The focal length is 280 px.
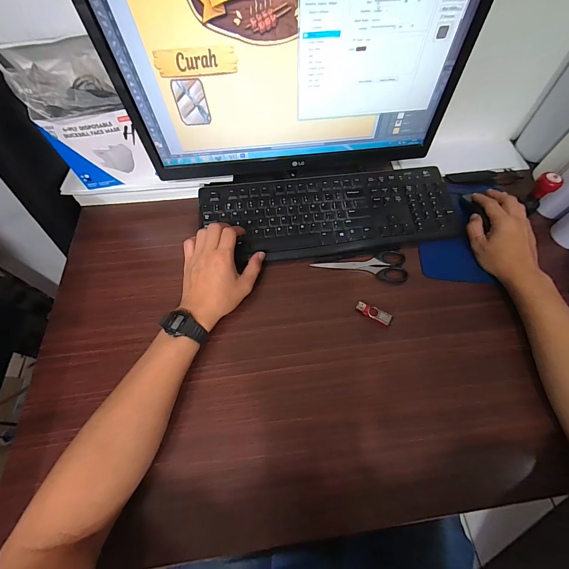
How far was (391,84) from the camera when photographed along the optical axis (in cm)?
36.2

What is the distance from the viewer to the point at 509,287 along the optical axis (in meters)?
0.415

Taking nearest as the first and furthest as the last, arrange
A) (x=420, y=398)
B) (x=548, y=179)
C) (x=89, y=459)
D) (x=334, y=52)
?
1. (x=89, y=459)
2. (x=334, y=52)
3. (x=420, y=398)
4. (x=548, y=179)

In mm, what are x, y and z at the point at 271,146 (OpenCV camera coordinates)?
(-19, -211, 426)

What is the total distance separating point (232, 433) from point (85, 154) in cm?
45.2

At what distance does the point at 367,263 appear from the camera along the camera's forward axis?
45.9cm

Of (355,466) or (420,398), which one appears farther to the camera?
(420,398)

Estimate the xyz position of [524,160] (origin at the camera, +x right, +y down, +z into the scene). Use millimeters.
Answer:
(510, -263, 572)

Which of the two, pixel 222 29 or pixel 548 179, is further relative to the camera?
pixel 548 179

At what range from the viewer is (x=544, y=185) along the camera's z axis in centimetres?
46.1

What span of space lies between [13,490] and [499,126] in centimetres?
102.2

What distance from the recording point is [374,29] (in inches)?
12.21

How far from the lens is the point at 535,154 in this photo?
0.549 m

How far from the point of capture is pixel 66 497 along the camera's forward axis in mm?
275

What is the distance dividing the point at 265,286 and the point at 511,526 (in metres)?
1.073

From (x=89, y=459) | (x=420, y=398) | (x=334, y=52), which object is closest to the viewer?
(x=89, y=459)

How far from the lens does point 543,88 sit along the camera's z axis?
50.1cm

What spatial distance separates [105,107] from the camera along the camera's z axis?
0.376 metres

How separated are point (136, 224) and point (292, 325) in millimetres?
355

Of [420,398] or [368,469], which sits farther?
[420,398]

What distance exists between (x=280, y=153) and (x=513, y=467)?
524 millimetres

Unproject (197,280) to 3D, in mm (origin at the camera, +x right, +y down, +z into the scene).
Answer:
(-121, -6, 400)

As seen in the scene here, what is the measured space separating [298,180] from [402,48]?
23.5 cm
